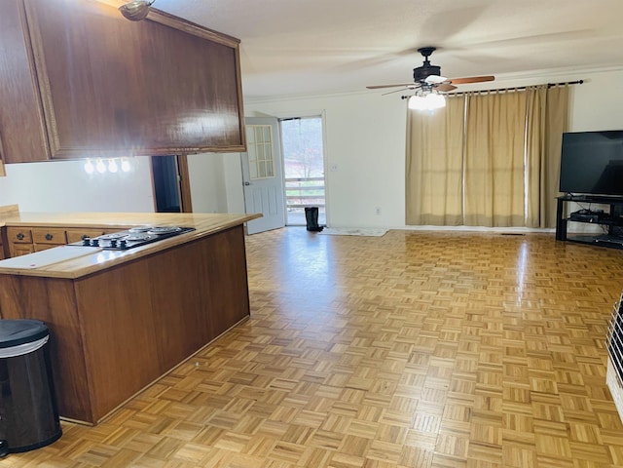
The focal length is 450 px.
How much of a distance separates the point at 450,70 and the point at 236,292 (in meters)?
3.70

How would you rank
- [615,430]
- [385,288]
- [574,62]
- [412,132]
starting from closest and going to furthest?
1. [615,430]
2. [385,288]
3. [574,62]
4. [412,132]

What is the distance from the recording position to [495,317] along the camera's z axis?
3375 millimetres

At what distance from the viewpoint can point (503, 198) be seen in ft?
20.4

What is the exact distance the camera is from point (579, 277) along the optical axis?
167 inches

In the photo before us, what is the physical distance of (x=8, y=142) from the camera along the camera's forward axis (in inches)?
84.0

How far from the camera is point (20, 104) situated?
6.78 feet

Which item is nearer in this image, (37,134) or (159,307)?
(37,134)

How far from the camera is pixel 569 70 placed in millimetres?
5637

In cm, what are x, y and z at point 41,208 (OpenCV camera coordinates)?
(-298, -28, 495)

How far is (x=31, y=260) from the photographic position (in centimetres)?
232

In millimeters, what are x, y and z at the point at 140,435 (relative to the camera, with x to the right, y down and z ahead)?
(-817, 961, 2143)

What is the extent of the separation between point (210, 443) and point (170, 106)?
6.55 ft

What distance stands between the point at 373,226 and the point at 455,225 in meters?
1.26

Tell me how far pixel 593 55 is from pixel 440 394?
13.8 feet

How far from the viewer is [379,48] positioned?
3.86m

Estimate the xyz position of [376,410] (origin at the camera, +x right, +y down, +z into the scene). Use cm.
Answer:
(32, 89, 225)

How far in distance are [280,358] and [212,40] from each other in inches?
89.1

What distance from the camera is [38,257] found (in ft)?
7.82

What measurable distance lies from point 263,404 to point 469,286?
2491 mm

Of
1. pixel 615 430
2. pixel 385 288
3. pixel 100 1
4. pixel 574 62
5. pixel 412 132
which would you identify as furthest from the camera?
pixel 412 132

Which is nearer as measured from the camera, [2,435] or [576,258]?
[2,435]

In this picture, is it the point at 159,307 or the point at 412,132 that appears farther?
the point at 412,132
